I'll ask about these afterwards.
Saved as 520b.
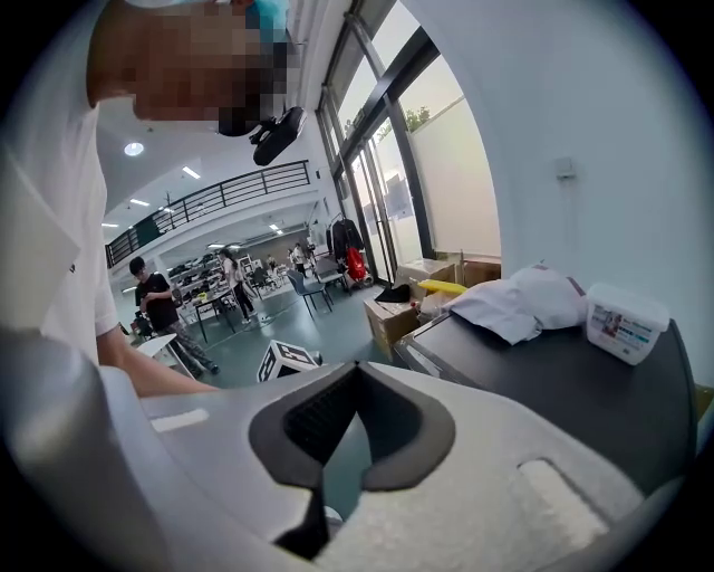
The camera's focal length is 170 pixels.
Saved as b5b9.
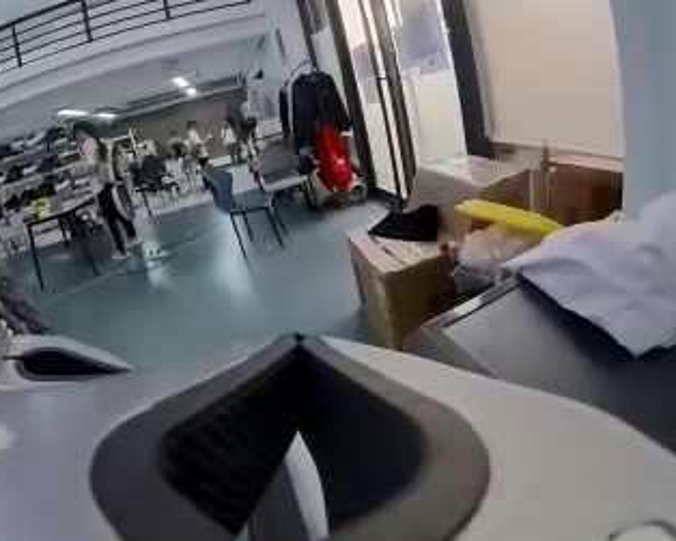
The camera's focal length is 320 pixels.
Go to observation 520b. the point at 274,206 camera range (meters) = 4.08
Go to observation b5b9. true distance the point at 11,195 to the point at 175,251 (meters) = 3.25
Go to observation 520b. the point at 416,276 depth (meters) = 1.35
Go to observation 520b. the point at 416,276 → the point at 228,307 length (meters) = 4.99
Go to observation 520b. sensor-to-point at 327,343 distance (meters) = 1.87
